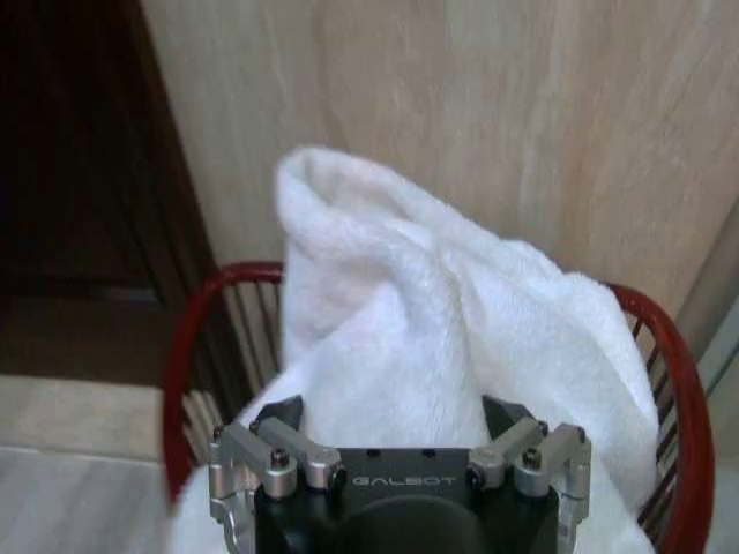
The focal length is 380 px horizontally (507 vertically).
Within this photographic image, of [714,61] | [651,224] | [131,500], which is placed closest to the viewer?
[714,61]

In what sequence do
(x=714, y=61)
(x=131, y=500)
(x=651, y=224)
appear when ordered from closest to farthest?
(x=714, y=61) < (x=651, y=224) < (x=131, y=500)

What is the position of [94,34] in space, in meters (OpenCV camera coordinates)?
(-0.219, -0.147, 0.293)

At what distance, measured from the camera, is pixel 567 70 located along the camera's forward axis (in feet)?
0.944

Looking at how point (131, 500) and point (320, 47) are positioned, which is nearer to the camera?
point (320, 47)

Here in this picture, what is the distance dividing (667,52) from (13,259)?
0.888 m

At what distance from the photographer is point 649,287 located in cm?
37.3

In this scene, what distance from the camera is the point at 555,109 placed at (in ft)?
0.989

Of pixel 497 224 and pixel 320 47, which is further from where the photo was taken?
pixel 497 224

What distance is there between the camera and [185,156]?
1.181 ft

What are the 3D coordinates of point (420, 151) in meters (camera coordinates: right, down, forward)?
(0.042, -0.087, 0.332)

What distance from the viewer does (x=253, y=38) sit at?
0.990 ft

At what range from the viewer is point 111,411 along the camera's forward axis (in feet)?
2.409

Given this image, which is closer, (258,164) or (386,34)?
(386,34)

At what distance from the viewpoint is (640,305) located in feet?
1.009

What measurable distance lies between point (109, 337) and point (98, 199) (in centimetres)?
24.3

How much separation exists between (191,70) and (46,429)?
717mm

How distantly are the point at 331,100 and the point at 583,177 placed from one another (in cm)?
22.4

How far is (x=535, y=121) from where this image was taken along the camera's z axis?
0.308 meters

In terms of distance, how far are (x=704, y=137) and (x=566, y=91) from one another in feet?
0.385

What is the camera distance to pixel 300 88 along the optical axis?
317 millimetres

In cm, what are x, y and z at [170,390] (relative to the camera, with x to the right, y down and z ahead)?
(-15.0, 6.0, 27.5)

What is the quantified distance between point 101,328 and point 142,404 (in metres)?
0.138
